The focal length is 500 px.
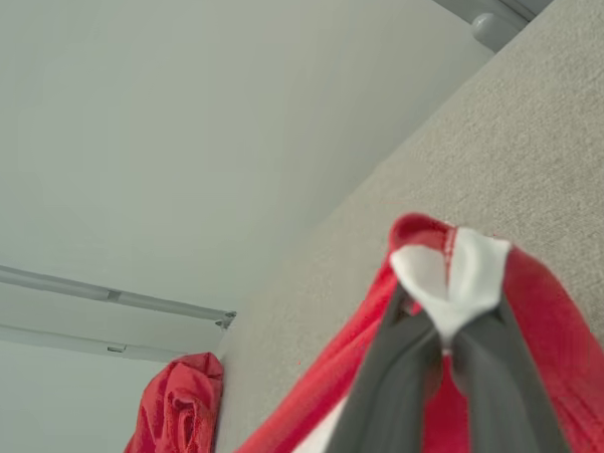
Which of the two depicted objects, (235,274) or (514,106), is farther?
(235,274)

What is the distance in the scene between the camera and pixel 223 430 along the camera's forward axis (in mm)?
536

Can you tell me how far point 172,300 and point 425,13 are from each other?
34.48 inches

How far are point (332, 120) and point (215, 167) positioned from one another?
0.214 m

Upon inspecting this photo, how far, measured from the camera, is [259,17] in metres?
0.597

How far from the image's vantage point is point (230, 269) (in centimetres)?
109.1

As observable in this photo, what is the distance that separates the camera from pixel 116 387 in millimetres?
1155

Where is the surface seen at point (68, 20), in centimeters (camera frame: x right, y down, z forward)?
(-26.1, -23.7, 63.4)

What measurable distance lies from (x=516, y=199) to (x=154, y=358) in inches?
43.98

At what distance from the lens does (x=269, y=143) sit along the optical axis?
0.771m

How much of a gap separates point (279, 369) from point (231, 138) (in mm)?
428

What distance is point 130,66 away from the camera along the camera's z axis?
2.234 ft

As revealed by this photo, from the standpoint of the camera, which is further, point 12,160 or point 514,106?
point 12,160

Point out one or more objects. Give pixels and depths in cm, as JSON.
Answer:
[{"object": "red cloth", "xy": [173, 443], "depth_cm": 56.1}]

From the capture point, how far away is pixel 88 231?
3.267ft

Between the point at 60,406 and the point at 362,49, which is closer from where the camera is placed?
the point at 362,49

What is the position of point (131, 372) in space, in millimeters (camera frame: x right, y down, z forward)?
(-350, 309, 1179)

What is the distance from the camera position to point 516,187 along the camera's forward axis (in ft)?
0.703
